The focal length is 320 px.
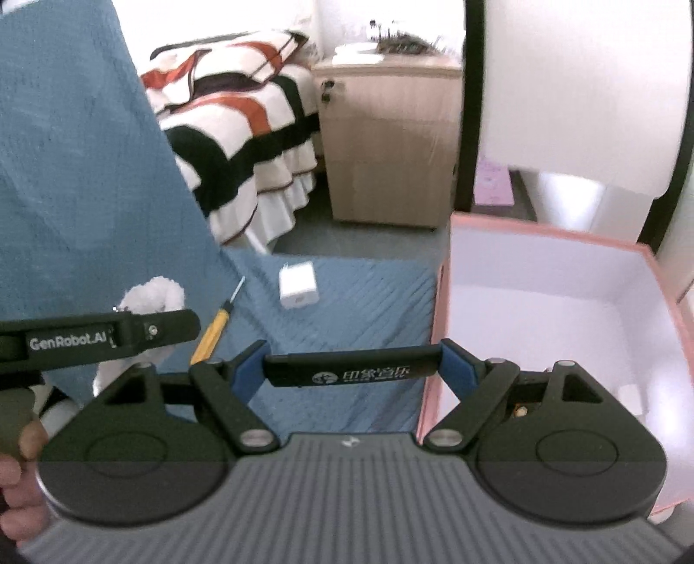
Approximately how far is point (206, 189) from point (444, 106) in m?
0.655

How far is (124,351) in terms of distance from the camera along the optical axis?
10.8 centimetres

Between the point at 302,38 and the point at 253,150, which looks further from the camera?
the point at 302,38

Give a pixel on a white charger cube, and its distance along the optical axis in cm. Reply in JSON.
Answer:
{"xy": [298, 286], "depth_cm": 44.1}

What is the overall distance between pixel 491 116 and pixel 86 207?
49.7cm

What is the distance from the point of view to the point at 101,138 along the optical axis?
0.957 ft

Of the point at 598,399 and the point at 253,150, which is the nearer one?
the point at 598,399

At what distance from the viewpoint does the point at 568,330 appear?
1.241 feet

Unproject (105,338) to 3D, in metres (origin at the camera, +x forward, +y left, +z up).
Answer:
(0.101, 0.104, -0.028)

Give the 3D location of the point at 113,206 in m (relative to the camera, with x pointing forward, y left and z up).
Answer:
(0.332, 0.321, 0.085)

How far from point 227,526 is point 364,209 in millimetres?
1123

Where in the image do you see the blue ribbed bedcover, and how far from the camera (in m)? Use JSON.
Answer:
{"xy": [356, 303], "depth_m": 0.445}

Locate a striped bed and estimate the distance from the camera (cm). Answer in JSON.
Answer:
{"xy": [243, 130], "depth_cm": 65.8}

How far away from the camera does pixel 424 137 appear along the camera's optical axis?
2.880ft

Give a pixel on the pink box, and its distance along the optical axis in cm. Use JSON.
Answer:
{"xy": [564, 312], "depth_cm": 40.1}

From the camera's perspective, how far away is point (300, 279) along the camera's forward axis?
451 millimetres

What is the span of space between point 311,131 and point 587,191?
837 millimetres

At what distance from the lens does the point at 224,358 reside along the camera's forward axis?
40.0 centimetres

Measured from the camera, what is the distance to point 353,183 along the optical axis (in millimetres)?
1052

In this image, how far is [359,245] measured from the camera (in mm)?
1130

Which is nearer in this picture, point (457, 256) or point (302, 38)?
point (457, 256)

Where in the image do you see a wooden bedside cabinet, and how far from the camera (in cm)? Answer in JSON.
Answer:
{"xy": [391, 143], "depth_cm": 91.6}
